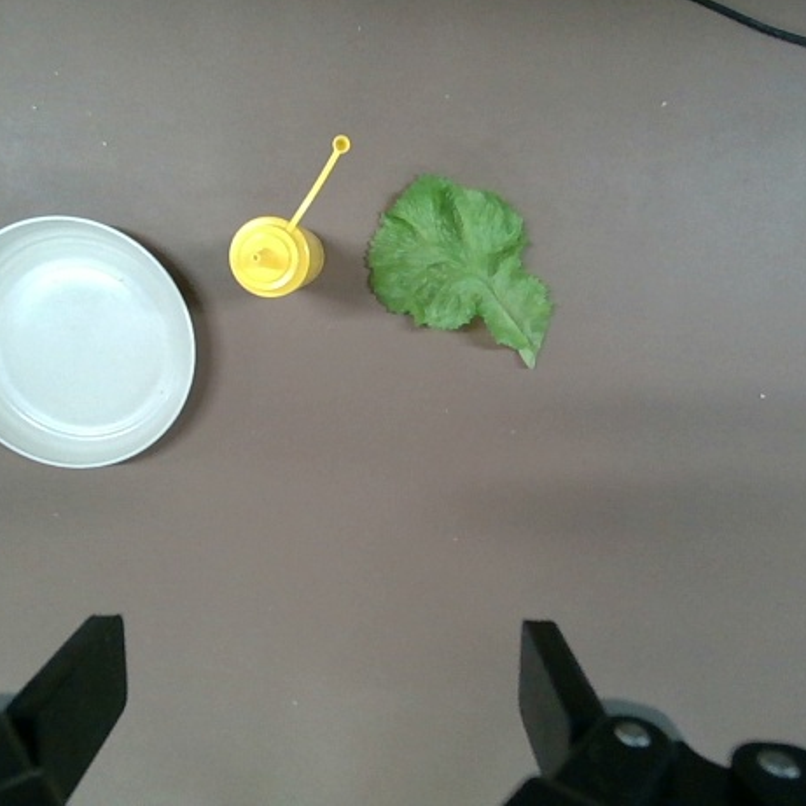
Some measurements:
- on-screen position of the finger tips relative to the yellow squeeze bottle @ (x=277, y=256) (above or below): below
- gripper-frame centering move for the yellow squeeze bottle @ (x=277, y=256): left: 4.2 cm and up: 10.9 cm
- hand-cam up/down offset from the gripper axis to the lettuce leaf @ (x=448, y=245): up: 12.8 cm
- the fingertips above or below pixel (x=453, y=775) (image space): above
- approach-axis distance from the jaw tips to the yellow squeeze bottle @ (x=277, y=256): 23.9 cm
